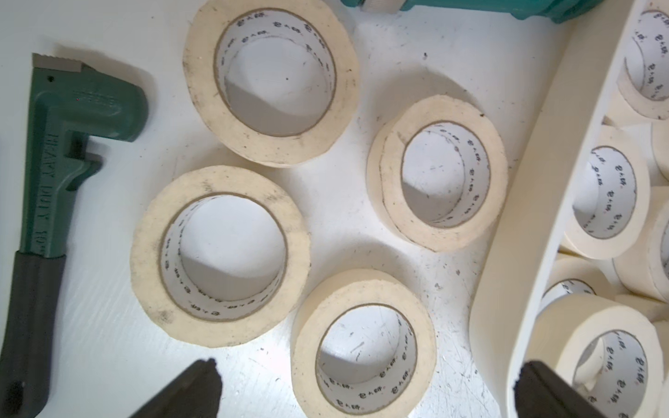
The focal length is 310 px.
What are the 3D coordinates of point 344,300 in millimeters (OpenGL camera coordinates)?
(9, -62, -231)

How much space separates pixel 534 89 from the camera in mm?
284

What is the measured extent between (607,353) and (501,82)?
255mm

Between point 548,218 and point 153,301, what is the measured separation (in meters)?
0.27

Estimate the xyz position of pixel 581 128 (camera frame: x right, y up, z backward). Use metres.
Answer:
(0.174, 0.053, -0.199)

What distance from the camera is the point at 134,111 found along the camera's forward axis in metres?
0.22

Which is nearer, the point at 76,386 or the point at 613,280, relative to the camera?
the point at 76,386

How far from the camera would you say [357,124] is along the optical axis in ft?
0.85

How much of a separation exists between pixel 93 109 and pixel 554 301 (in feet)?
1.21

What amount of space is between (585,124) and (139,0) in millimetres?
323

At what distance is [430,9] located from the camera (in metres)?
0.26

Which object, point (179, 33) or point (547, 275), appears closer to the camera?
point (547, 275)

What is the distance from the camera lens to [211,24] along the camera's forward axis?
8.14 inches

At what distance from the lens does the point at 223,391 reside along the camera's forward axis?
0.26 meters

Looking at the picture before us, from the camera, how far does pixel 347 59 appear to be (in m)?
0.22

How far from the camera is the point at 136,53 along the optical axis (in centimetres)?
23.5

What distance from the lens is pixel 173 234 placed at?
227 mm

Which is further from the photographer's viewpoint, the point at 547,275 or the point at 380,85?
the point at 380,85

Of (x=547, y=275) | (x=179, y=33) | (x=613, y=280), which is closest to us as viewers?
(x=547, y=275)

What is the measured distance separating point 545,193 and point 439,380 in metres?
0.18

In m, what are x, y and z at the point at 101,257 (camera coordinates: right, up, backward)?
(-0.161, -0.032, -0.239)

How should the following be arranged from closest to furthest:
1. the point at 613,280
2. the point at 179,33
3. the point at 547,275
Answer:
the point at 547,275, the point at 179,33, the point at 613,280

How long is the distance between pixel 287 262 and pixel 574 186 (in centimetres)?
20.1
